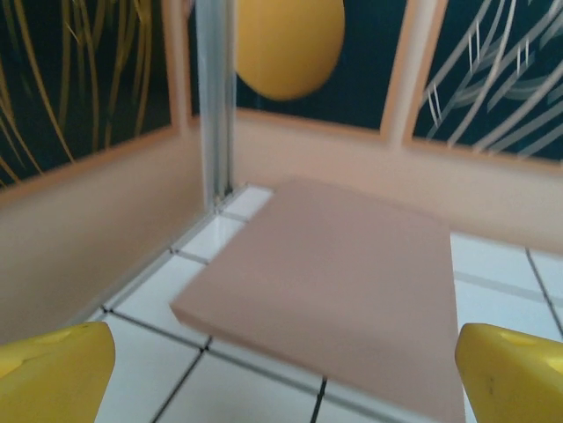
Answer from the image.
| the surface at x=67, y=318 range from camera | 31.6 centimeters. |
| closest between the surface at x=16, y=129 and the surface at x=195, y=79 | The surface at x=16, y=129. |
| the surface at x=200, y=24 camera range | 43.7 centimeters. |
